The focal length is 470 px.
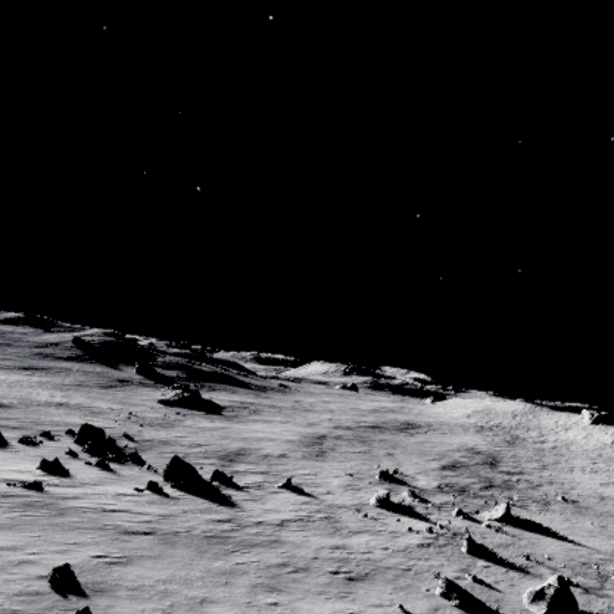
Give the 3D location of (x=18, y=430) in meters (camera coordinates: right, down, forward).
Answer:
(-18.77, 8.41, 32.60)

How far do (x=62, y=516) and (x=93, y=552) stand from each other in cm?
366

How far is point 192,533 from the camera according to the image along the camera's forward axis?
15626mm

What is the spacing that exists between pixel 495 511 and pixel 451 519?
3146mm

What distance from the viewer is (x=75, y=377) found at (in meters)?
78.0

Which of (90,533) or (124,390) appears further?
(124,390)

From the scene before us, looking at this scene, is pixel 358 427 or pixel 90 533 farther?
pixel 358 427

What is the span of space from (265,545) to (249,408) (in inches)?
2172

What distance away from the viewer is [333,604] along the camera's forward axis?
11753 mm

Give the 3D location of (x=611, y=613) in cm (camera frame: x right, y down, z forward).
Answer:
(1002, 1015, 1423)

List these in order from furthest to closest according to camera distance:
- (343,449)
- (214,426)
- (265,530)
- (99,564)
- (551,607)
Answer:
(214,426) → (343,449) → (265,530) → (551,607) → (99,564)

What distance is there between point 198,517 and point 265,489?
7.74 metres

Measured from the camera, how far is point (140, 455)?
2997 centimetres

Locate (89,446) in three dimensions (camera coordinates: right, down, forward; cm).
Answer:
(-1255, 839, 2850)

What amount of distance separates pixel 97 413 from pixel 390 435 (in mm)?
33705

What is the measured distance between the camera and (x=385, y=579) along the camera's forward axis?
14200 millimetres

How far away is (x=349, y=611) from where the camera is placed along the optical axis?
11.5 m

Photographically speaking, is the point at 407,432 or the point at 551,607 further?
the point at 407,432

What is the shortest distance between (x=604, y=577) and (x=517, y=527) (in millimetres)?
5937

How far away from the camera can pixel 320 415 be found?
236 feet

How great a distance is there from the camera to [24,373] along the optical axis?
73332 millimetres

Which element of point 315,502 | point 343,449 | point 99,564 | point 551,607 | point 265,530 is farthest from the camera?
point 343,449

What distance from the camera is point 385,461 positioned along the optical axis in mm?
39616
